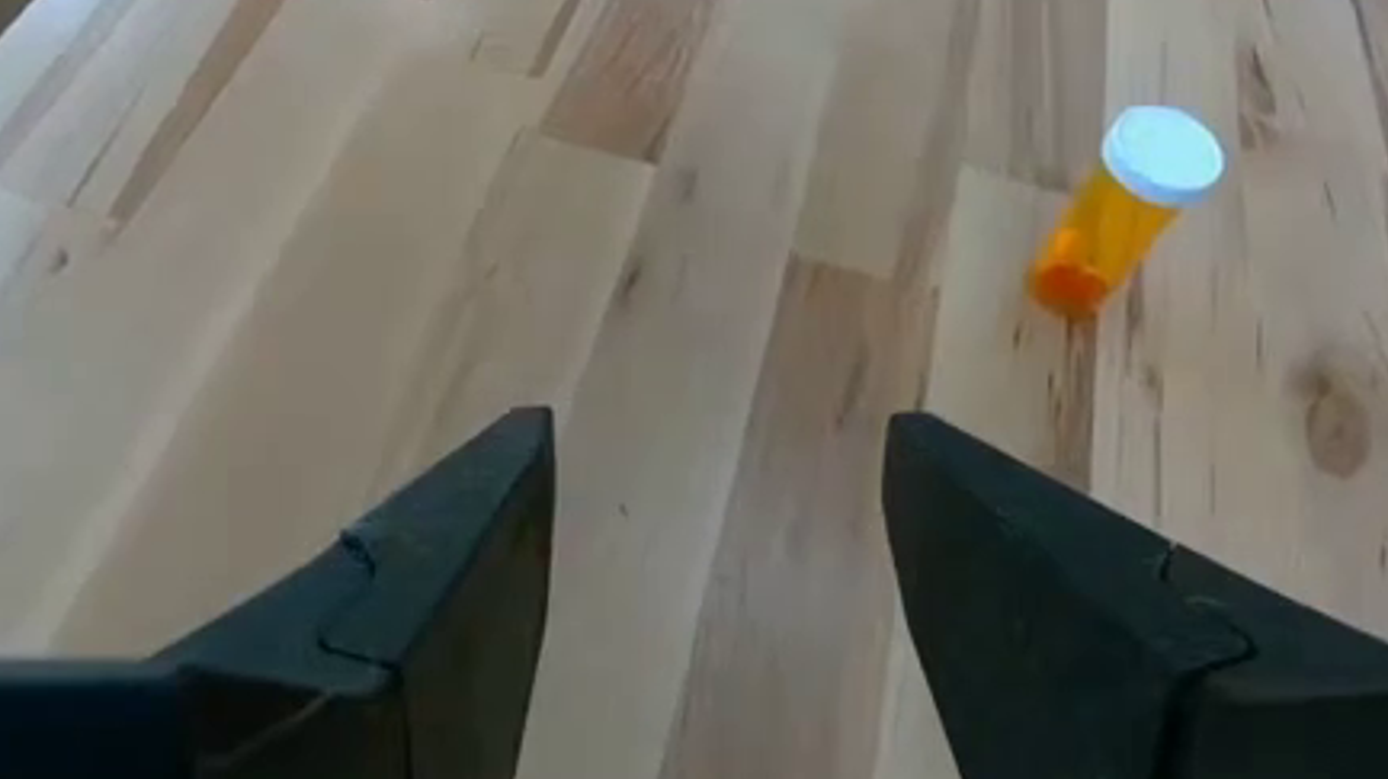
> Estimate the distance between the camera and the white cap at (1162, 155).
0.246 m
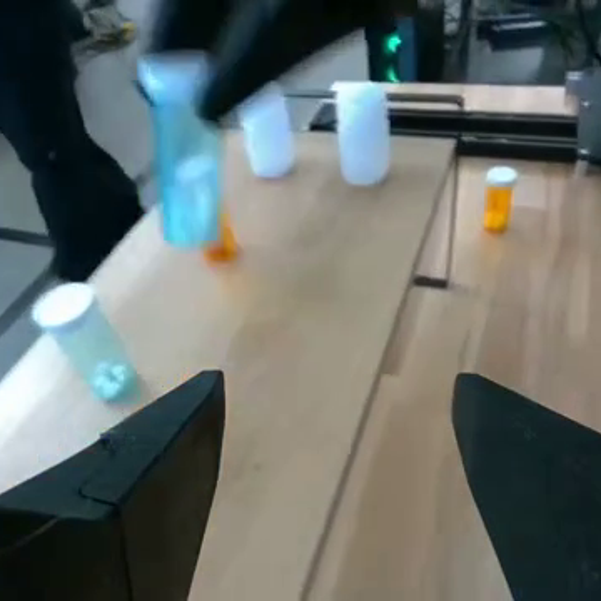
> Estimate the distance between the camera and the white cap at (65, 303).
0.239 m
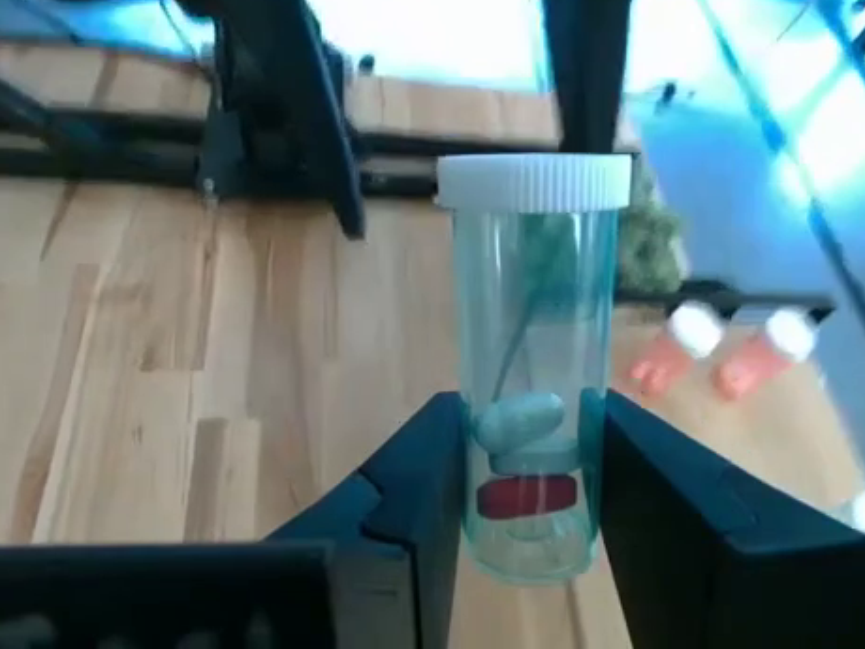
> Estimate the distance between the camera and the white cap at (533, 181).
0.079 m
